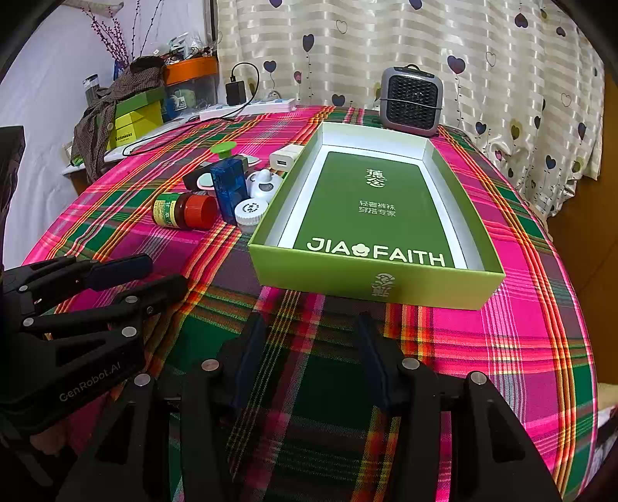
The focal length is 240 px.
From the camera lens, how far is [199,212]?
0.17 metres

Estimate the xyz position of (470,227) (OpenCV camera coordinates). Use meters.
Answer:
(0.121, -0.024, 0.146)

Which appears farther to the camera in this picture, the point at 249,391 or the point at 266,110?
the point at 266,110

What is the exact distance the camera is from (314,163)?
0.834 feet

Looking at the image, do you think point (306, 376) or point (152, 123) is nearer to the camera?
point (306, 376)

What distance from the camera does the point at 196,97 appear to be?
0.64 metres

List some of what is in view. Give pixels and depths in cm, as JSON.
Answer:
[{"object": "green box", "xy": [370, 278], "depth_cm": 12.2}]

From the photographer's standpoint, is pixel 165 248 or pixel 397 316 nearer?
pixel 397 316

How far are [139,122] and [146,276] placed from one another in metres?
0.66

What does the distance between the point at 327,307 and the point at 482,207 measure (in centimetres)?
21.6

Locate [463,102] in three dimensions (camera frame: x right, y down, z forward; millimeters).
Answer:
(493, -495, 505)

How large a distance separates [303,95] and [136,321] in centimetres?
81.7

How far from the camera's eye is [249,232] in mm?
179

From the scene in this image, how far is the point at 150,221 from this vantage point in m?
0.20

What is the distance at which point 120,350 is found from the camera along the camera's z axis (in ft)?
0.21

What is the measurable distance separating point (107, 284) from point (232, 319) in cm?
9.6

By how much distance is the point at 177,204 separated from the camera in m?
0.17

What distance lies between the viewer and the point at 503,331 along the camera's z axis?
0.367 ft
